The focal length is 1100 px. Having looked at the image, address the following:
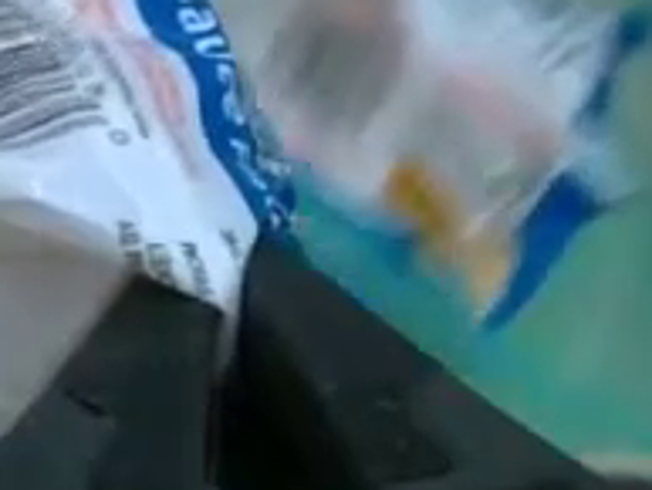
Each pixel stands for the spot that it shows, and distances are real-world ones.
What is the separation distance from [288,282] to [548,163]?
22.8 cm

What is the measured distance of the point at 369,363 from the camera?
0.081 metres

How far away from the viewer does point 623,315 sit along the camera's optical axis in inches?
12.03

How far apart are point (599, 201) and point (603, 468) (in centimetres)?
7.1

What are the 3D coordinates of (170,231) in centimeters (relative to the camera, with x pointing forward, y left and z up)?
(9.8, 1.4, 0.1)

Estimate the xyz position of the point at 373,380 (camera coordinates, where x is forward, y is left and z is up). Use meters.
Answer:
(0.078, -0.003, -0.009)

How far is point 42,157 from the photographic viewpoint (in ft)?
0.326

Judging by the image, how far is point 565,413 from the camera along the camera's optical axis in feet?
0.952

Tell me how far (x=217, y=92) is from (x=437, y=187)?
194 millimetres

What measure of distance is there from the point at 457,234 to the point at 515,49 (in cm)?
6.4

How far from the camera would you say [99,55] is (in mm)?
104

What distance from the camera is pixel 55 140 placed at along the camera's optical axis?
3.94 inches

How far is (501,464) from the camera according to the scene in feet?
0.222

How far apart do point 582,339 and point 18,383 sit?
0.217 meters

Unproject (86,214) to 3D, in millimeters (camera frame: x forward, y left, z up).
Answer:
(97, 22, 3)

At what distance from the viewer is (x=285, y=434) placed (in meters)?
0.080

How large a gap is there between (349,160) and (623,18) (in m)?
0.103

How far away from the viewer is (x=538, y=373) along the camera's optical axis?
0.956ft
